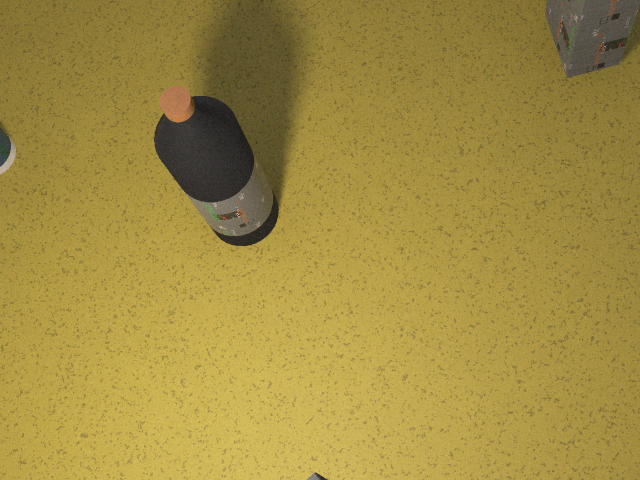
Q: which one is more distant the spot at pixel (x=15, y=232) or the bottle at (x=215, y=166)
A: The spot at pixel (x=15, y=232)
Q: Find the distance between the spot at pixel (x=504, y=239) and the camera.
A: 1.135 m
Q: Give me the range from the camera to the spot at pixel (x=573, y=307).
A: 1.100 m
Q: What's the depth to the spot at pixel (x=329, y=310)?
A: 1.137 m
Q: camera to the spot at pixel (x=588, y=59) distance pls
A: 1.153 m
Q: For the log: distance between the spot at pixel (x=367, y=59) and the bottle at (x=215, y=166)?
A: 0.361 m
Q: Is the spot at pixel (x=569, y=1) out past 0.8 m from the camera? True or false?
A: True
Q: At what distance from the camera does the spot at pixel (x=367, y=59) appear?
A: 1.233 m
